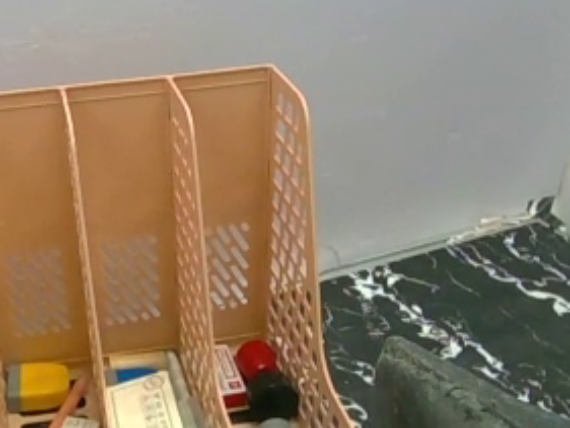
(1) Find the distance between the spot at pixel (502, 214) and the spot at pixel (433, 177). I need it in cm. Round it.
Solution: 13 centimetres.
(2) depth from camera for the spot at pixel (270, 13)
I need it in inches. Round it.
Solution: 29 inches.
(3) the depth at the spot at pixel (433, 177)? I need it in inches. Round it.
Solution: 36 inches.
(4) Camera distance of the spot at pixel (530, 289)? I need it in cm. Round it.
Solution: 85 centimetres.
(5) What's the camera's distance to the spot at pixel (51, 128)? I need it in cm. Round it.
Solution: 58 centimetres.
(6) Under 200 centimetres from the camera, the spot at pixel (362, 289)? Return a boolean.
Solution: True
